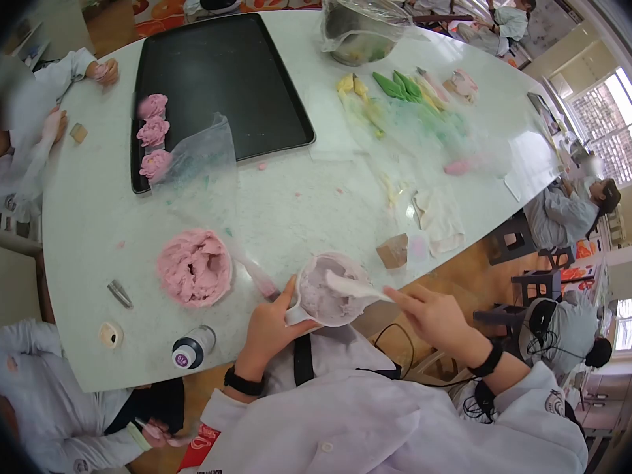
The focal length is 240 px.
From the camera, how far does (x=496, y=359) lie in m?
0.240

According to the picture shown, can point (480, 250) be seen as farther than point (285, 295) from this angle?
Yes

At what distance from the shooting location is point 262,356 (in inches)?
12.44

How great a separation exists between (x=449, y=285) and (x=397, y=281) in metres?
1.294

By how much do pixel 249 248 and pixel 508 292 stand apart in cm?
226.6

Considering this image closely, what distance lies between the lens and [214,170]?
35.3 centimetres

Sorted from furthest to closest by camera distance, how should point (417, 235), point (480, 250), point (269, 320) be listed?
point (480, 250)
point (417, 235)
point (269, 320)

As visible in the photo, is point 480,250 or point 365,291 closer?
point 365,291

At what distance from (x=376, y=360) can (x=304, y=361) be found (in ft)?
0.470

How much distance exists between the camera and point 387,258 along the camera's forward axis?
0.450 meters

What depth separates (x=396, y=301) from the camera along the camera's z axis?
0.327 m

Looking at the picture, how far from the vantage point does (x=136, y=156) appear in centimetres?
38.2

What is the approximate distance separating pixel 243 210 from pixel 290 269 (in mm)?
138

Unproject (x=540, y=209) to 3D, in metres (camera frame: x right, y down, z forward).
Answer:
(1.501, -0.171, 1.099)

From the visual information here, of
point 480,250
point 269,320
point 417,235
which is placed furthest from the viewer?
point 480,250

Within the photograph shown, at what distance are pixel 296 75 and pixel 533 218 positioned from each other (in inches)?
65.02

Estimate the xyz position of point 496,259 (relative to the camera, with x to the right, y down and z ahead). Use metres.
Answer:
(1.449, 0.192, 1.565)

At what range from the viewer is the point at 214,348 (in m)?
0.366

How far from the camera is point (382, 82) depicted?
57.3 cm

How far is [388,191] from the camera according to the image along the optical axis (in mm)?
506

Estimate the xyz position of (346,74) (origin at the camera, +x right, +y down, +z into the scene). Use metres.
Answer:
(0.080, -0.447, 0.557)

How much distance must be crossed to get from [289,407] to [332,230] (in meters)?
0.325
